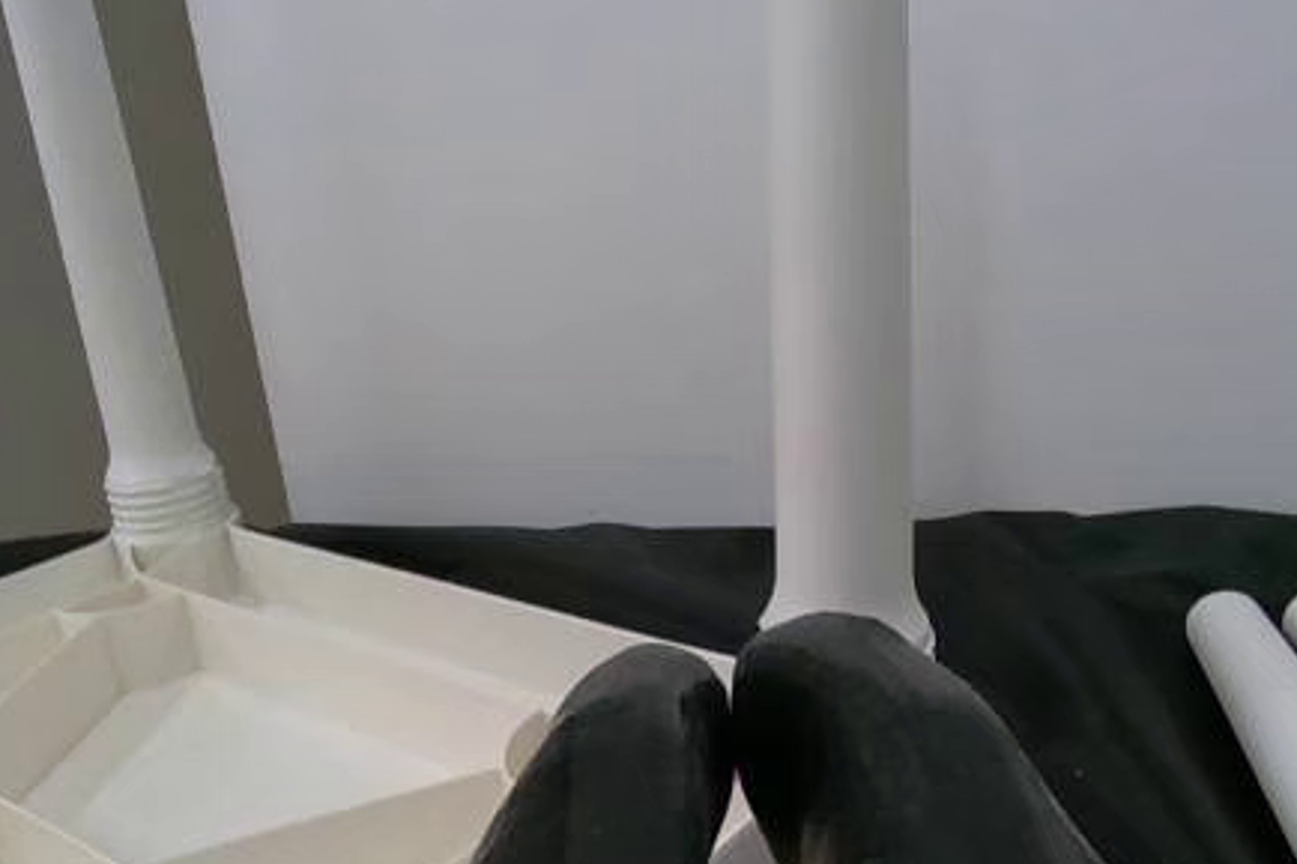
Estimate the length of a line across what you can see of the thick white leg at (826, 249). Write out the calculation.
True size ≈ 3.1 cm
Edge pixels: (772, 249), (909, 249)
Size in the image = 909 - 772 = 137 px
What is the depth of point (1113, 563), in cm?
44.0
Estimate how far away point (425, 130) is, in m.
0.51
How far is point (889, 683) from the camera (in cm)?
8.0
